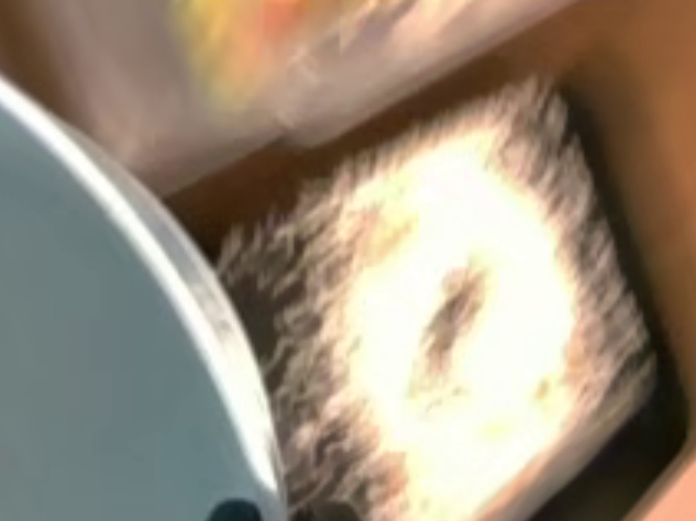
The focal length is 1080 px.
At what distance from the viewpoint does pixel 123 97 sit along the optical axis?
0.344 meters

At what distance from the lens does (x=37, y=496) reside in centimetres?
12.3

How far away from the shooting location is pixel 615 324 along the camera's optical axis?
1.791 ft

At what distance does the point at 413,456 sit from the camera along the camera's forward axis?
43.0cm

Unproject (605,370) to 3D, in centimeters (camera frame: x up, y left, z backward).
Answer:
(-5.2, -12.3, -53.5)

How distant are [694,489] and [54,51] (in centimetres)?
41.7

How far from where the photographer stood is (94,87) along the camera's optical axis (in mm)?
336

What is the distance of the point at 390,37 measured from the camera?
420 millimetres

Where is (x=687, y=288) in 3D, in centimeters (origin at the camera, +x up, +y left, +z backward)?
(-1.4, -18.4, -60.6)

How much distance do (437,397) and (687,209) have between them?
0.253 metres

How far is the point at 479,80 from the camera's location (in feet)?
1.638

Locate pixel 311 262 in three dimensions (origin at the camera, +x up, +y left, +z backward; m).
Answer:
(0.000, 0.015, -0.406)

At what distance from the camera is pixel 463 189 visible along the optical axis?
1.562ft

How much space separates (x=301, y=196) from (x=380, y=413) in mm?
89

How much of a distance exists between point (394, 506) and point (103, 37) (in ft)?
0.675

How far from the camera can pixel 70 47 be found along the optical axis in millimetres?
333
